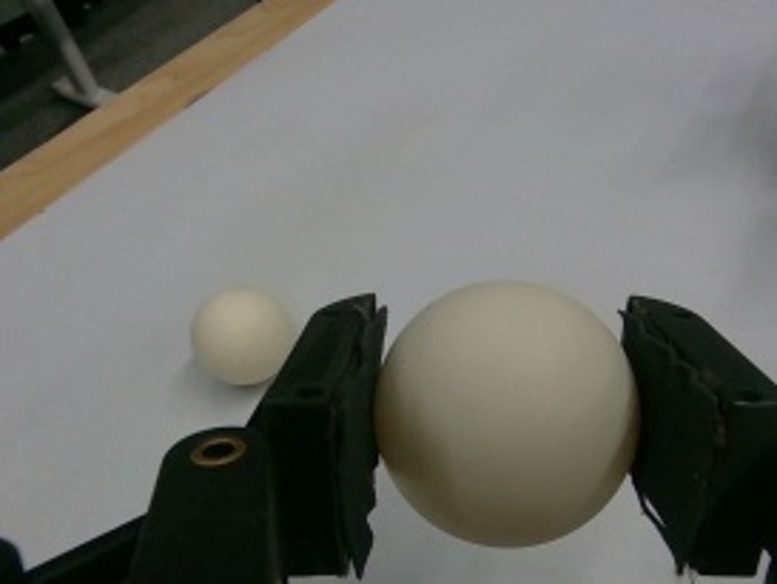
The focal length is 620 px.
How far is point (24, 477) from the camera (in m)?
0.237
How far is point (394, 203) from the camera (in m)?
0.328
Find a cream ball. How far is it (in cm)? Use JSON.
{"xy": [505, 411], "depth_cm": 7.1}
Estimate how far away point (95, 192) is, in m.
0.355
